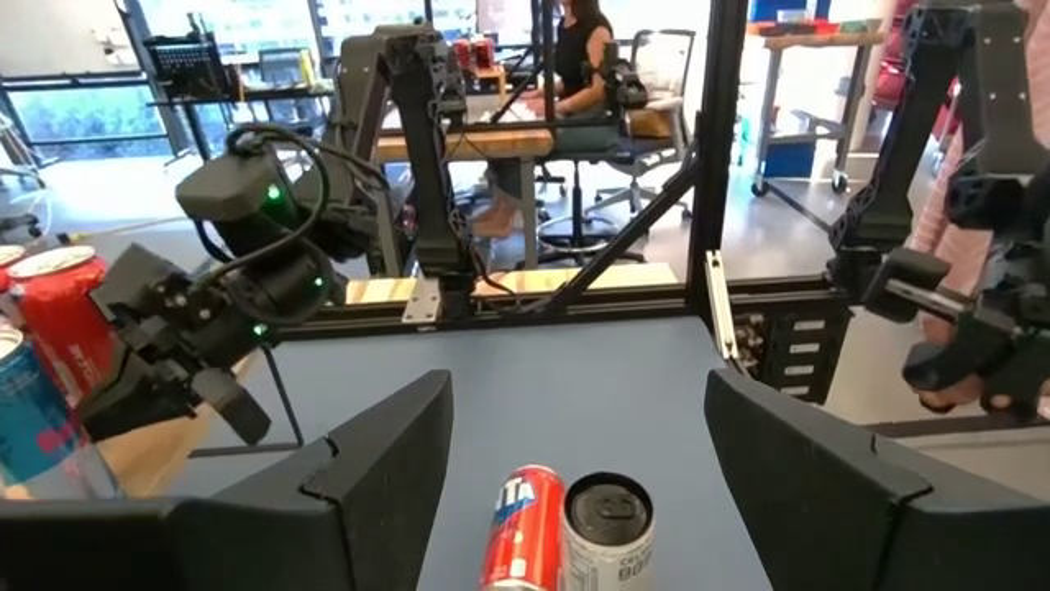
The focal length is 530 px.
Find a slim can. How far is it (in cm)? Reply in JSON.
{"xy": [607, 516], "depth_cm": 31.0}
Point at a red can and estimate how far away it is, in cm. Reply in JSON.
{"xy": [56, 278], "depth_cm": 36.2}
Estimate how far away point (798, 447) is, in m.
0.075
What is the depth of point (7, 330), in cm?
32.0
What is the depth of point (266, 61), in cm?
307.5
